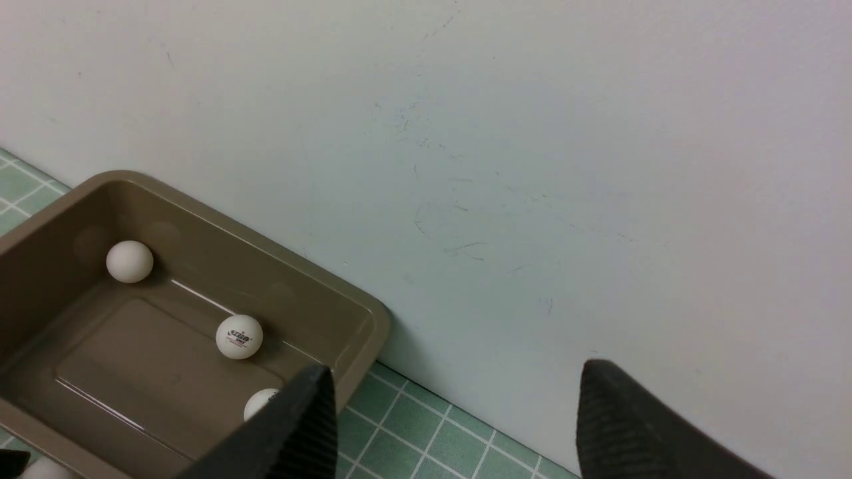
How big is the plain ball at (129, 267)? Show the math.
Physical size ≈ 3.9 cm
Edge pixels: (129, 240), (129, 283)
Size in the image = 283 − 240 = 43 px
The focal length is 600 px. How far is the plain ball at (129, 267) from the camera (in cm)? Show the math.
Distance from the camera = focal length × physical size / size in the image = 600 × 3.9 / 43 = 54.4 cm
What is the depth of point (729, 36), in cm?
27.2
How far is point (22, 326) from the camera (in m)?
0.505
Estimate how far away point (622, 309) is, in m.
0.407
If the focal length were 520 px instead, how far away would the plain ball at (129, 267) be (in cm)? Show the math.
Distance from the camera = focal length × physical size / size in the image = 520 × 3.9 / 43 = 47.2 cm
